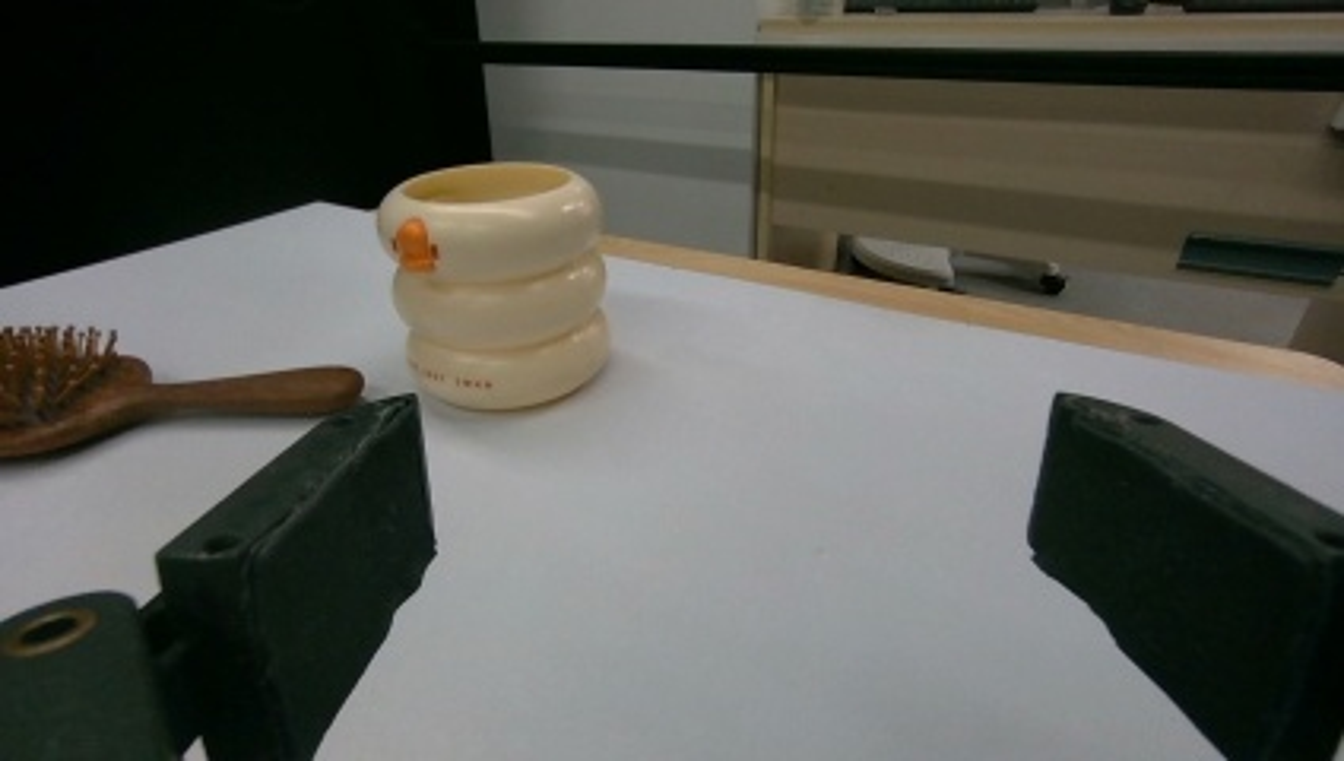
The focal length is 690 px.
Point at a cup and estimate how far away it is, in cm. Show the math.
Pixel: (492, 286)
Endpoints: (395, 298), (603, 275)
Apparent size = sqrt((603 - 395)**2 + (298 - 275)**2) = 209 px
True size ~ 9.5 cm
Depth = focal length * true size / apparent size = 690 * 9.5 / 209 = 31.4 cm
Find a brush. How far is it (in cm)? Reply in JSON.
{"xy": [144, 391], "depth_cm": 32.0}
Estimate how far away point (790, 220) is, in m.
1.55
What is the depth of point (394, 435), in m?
0.09
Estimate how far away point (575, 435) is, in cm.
31.1
